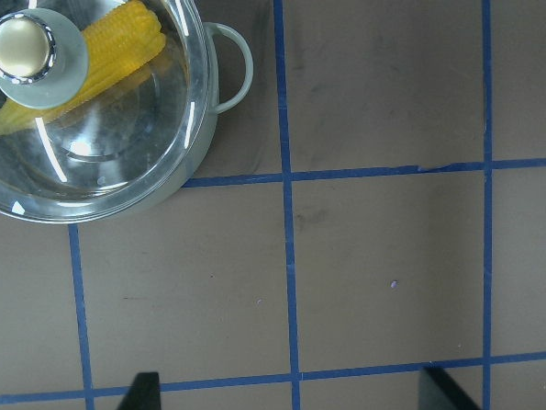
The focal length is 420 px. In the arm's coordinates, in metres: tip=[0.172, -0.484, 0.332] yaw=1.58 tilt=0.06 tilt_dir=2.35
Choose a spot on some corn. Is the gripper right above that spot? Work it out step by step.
Corn: at (125, 39)
Where the gripper would land: (253, 256)
Offset right in the picture ≈ -0.113 m
Offset up in the picture ≈ 0.210 m
Picture right, in the arm's axes = (cos(yaw), sin(yaw)) = (cos(1.58), sin(1.58)) = (-0.009, 1.000)
Picture up, in the arm's axes = (-sin(yaw), cos(yaw)) = (-1.000, -0.009)
Move = offset right · picture right + offset up · picture up = -0.113 · (-0.009, 1.000) + 0.210 · (-1.000, -0.009) = (-0.209, -0.115) m
Goal = tip + move = (0.172, -0.484) + (-0.209, -0.115) = (-0.037, -0.599) m
Length of the move = √((-0.209)² + (-0.115)²) = 0.239 m
Lined up (within 0.02 m)? 0.239 ≥ 0.02, so no
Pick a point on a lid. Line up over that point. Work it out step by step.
Lid: at (78, 167)
Where the gripper would land: (253, 256)
Offset right in the picture ≈ -0.168 m
Offset up in the picture ≈ 0.100 m
Picture right, in the arm's axes = (cos(yaw), sin(yaw)) = (cos(1.58), sin(1.58)) = (-0.009, 1.000)
Picture up, in the arm's axes = (-sin(yaw), cos(yaw)) = (-1.000, -0.009)
Move = offset right · picture right + offset up · picture up = -0.168 · (-0.009, 1.000) + 0.100 · (-1.000, -0.009) = (-0.098, -0.169) m
Goal = tip + move = (0.172, -0.484) + (-0.098, -0.169) = (0.074, -0.653) m
Length of the move = √((-0.098)² + (-0.169)²) = 0.195 m
Lined up to begin with (within 0.02 m)? 0.195 ≥ 0.02, so no
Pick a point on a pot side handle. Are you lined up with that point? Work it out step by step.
Pot side handle: at (217, 29)
Where the gripper would land: (253, 256)
Offset right in the picture ≈ -0.031 m
Offset up in the picture ≈ 0.206 m
Picture right, in the arm's axes = (cos(yaw), sin(yaw)) = (cos(1.58), sin(1.58)) = (-0.009, 1.000)
Picture up, in the arm's axes = (-sin(yaw), cos(yaw)) = (-1.000, -0.009)
Move = offset right · picture right + offset up · picture up = -0.031 · (-0.009, 1.000) + 0.206 · (-1.000, -0.009) = (-0.206, -0.033) m
Goal = tip + move = (0.172, -0.484) + (-0.206, -0.033) = (-0.034, -0.517) m
Length of the move = √((-0.206)² + (-0.033)²) = 0.209 m
Lined up (within 0.02 m)? 0.209 ≥ 0.02, so no
